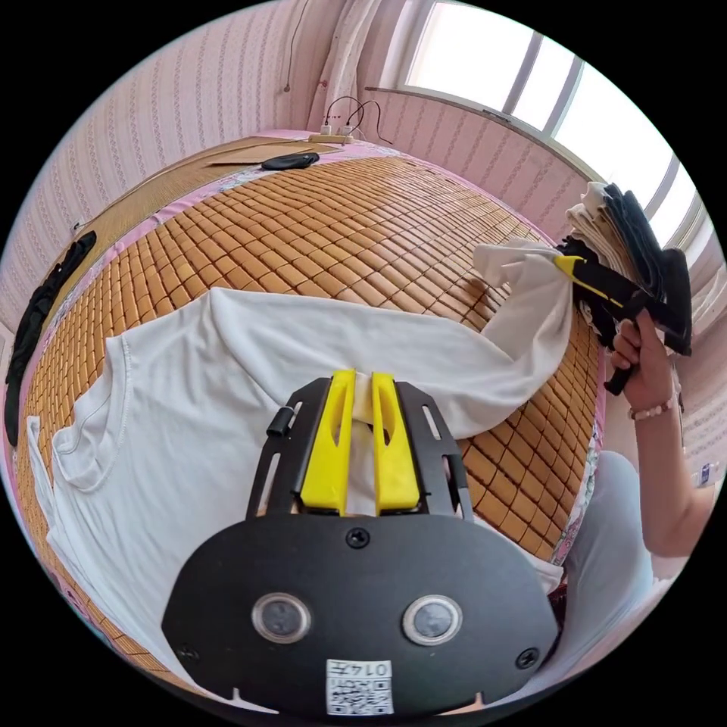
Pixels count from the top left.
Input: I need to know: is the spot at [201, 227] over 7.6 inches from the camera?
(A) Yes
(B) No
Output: A
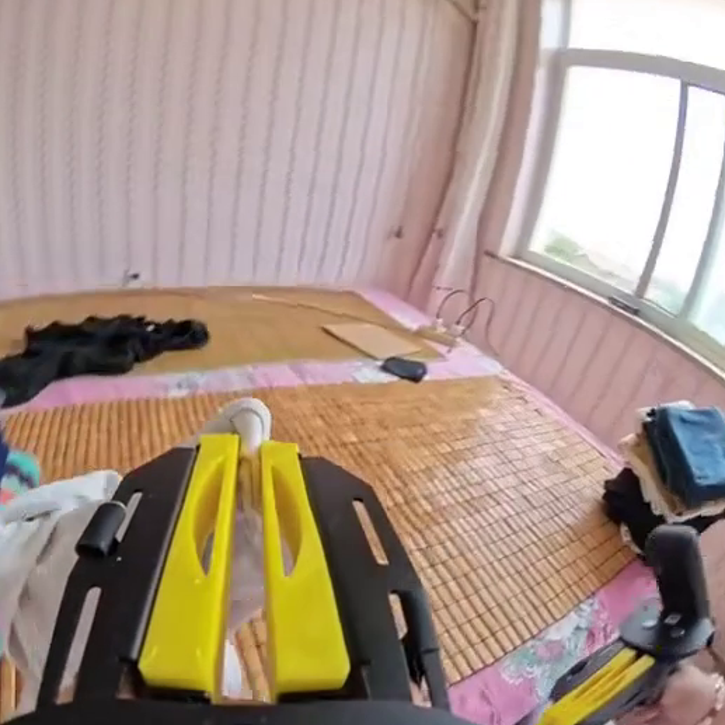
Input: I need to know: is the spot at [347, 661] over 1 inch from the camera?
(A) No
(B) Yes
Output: B
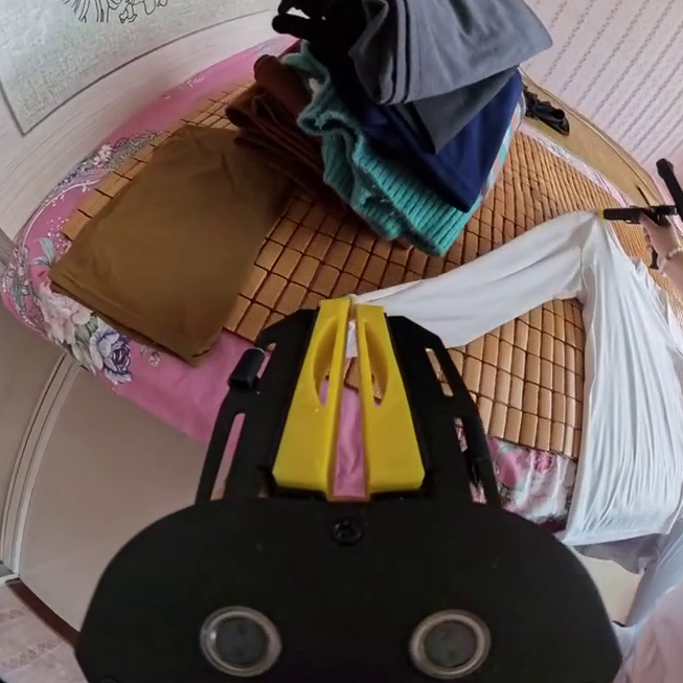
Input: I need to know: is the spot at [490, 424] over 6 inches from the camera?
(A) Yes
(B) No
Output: A
